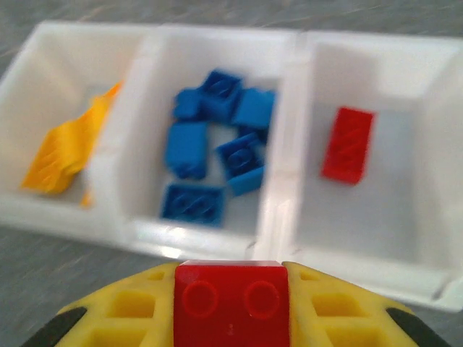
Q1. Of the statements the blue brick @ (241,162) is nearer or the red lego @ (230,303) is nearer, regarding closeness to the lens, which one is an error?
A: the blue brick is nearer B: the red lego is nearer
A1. A

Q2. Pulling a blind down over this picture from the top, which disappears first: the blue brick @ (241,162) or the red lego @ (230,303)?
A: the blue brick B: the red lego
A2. A

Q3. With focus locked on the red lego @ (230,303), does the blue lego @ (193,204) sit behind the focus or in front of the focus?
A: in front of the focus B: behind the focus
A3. B

